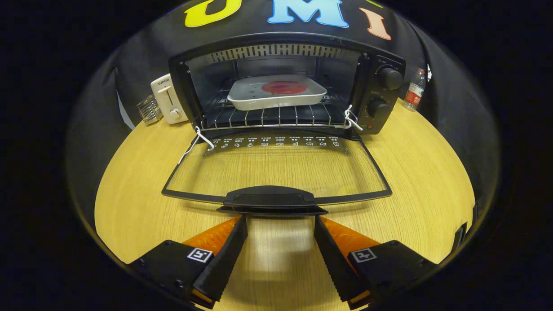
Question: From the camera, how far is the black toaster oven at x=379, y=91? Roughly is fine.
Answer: approximately 15 centimeters

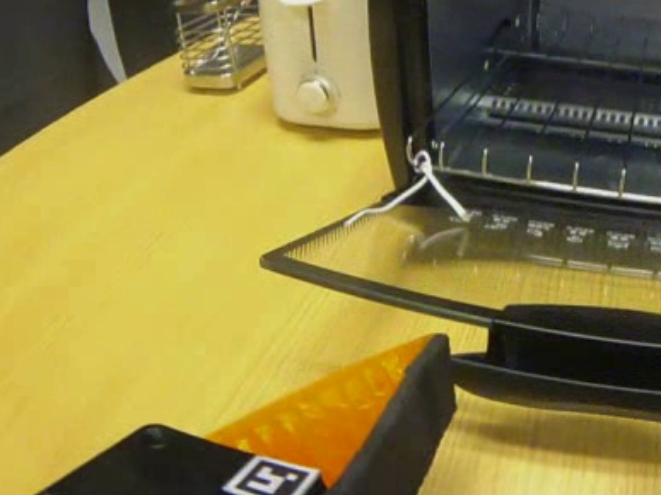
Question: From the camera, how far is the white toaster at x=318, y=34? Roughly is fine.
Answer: approximately 36 centimeters

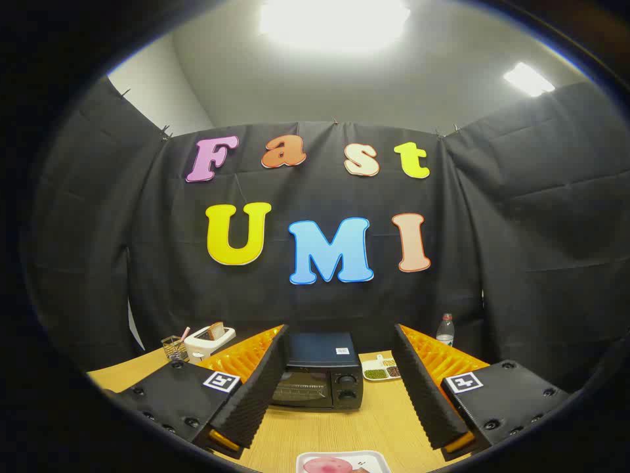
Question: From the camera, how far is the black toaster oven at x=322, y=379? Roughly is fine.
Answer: approximately 34 centimeters

